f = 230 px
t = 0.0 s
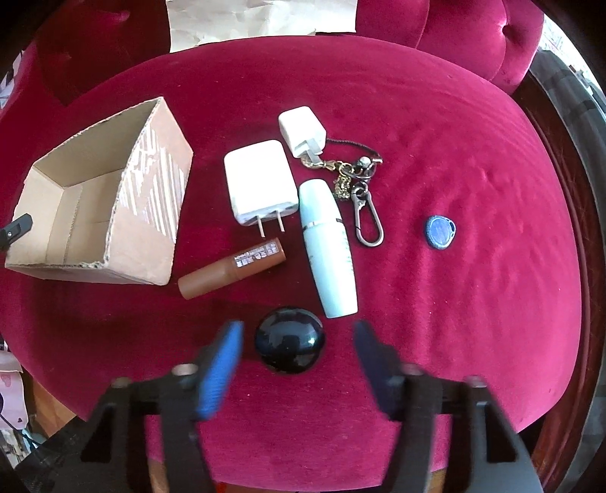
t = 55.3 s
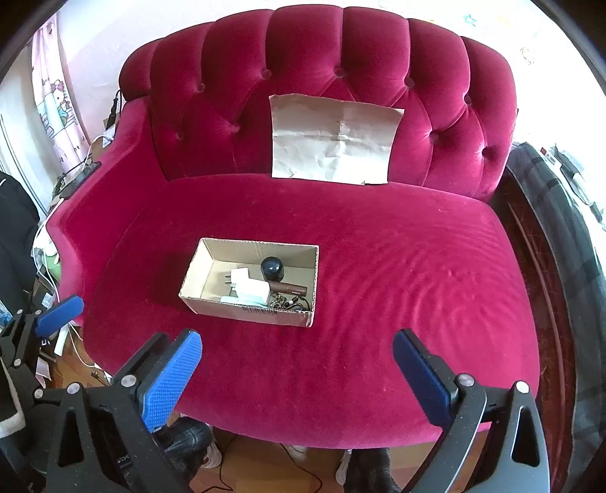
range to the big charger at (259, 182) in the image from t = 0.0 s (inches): 6
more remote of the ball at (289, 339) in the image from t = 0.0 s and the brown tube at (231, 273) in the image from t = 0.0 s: brown tube
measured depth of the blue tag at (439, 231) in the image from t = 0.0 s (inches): 6
